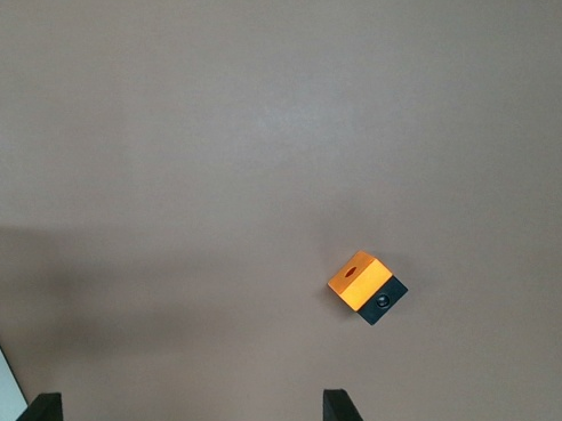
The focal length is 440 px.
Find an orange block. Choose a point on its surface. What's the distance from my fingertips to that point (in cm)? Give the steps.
Where the fingertips would meet: at (193, 398), depth: about 16.4 cm
Orange block: at (360, 278), depth: about 59.3 cm
Ahead = object depth - fingertip depth = 59.3 - 16.4 = 42.9 cm
Right of the fingertips: about 19.6 cm
Down from the fingertips: about -0.5 cm
Straight-line distance = sqrt(ahead^2 + right^2 + down^2) = sqrt(42.9^2 + 19.6^2 + (-0.5)^2) = 47.2 cm
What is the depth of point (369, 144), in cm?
63.9
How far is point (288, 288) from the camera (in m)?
0.672
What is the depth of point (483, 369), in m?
0.685
